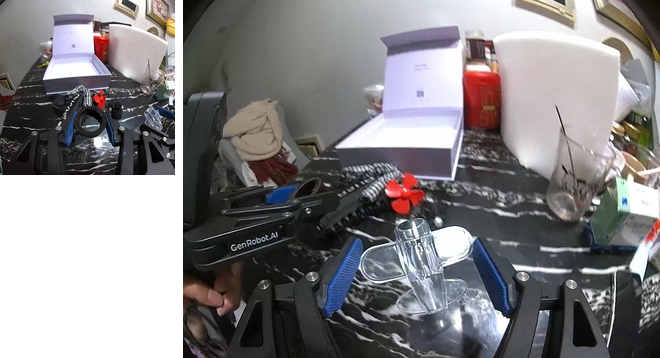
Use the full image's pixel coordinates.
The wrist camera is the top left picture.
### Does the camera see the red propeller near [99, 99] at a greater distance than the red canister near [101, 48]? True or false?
false

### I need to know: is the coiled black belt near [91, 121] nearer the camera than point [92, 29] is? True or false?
true

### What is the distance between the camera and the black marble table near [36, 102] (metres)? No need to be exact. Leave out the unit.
0.23

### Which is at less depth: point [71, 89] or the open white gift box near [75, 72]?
point [71, 89]

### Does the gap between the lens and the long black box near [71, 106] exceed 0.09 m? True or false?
true

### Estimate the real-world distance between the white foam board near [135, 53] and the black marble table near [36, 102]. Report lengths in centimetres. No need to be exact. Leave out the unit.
43

